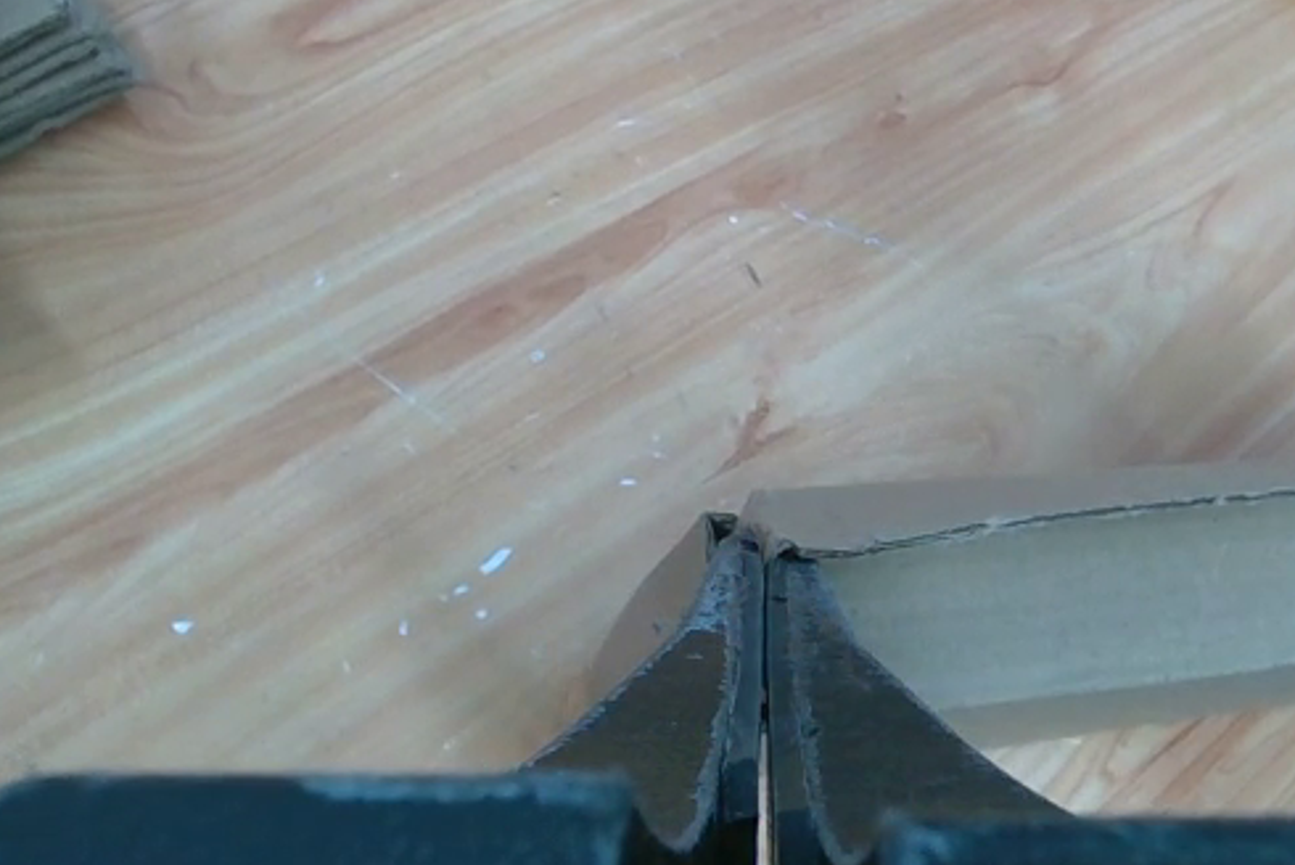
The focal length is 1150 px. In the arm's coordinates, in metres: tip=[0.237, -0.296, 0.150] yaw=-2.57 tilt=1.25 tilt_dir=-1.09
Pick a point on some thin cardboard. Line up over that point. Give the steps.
Thin cardboard: pixel (1127, 596)
Where the gripper would land: (621, 693)
Error right in the image ≈ 0.053 m
Error up in the image ≈ -0.001 m
Image right, in the arm's axes = (cos(yaw), sin(yaw)) = (cos(-2.57), sin(-2.57)) = (-0.841, -0.541)
Image up, in the arm's axes = (-sin(yaw), cos(yaw)) = (0.541, -0.841)
Move = error right × image right + error up × image up = 0.053 × (-0.841, -0.541) + (-0.001) × (0.541, -0.841) = (-0.045, -0.028) m
Goal = tip + move = (0.237, -0.296) + (-0.045, -0.028) = (0.192, -0.324) m
Distance to move = √((-0.045)² + (-0.028)²) = 0.053 m
Lined up already (within 0.02 m)? 0.053 ≥ 0.02, so no
